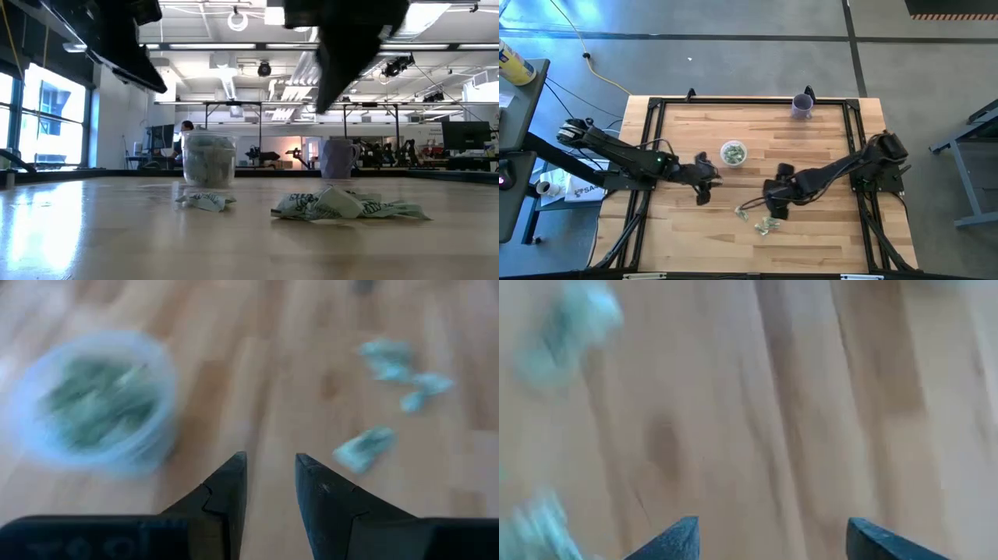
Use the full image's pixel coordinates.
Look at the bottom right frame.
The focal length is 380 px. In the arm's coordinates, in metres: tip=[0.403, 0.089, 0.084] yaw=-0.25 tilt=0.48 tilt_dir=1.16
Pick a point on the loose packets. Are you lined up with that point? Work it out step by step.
Loose packets: pixel (517, 546)
Spot straight below the gripper: (745, 520)
Gap right in the image: about -0.112 m
Gap up in the image: about -0.013 m
Image right, in the arm's axes = (cos(yaw), sin(yaw)) = (cos(-0.25), sin(-0.25)) = (0.969, -0.247)
Image up, in the arm's axes = (-sin(yaw), cos(yaw)) = (0.247, 0.969)
Move = gap right * image right + gap up * image up = -0.112 * (0.969, -0.247) + (-0.013) * (0.247, 0.969) = (-0.112, 0.015) m
Goal = tip + move = (0.403, 0.089) + (-0.112, 0.015) = (0.291, 0.104) m
Distance to move = sqrt((-0.112)^2 + 0.015^2) = 0.113 m
Lined up (within 0.02 m)? 0.113 >= 0.02, so no
